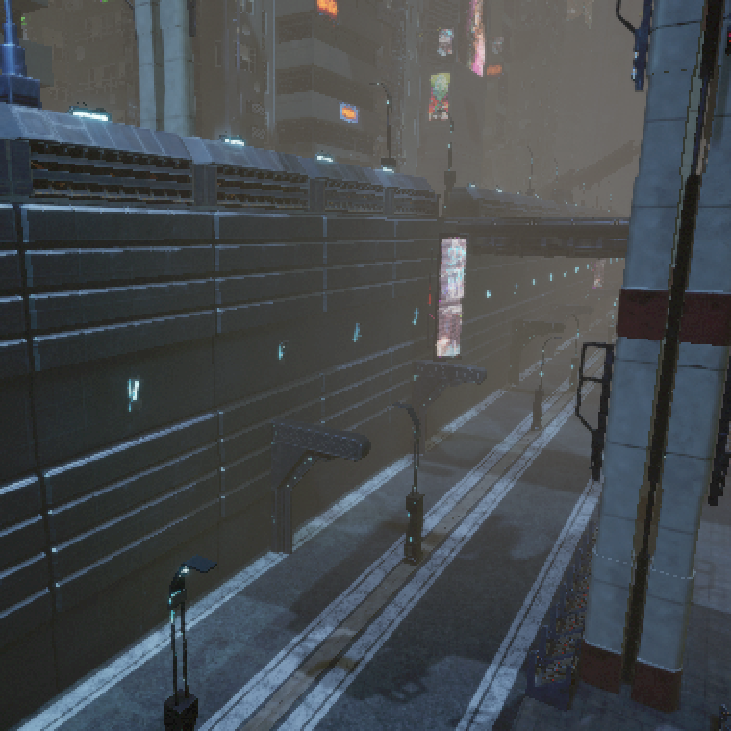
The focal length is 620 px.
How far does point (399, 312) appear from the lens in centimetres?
2981

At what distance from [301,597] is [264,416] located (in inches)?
234

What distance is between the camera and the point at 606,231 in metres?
31.0

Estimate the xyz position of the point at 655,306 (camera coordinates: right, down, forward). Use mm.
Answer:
(6290, -1297, 14133)

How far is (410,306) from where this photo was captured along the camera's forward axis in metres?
30.9

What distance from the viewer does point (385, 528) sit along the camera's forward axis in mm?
24397

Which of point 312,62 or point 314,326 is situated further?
point 312,62

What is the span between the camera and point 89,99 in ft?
125

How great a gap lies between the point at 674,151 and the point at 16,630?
1780 cm

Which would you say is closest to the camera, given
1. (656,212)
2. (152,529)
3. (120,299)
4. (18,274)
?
(18,274)

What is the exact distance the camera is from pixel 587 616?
53.5ft

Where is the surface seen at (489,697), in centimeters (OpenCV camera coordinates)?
(303, 834, 1587)

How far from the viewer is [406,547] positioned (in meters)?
21.7

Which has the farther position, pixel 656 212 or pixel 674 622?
pixel 674 622

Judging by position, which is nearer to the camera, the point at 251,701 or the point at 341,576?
the point at 251,701

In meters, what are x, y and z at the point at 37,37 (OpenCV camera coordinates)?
(-22.11, -22.01, 39.36)

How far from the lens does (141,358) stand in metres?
15.9

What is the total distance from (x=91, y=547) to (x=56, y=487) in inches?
81.3

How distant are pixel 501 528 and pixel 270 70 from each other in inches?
1196

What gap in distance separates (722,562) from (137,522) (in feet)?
66.1

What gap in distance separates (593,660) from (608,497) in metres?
4.41

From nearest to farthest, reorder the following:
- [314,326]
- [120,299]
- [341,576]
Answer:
[120,299], [341,576], [314,326]

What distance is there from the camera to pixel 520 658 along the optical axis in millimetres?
17371
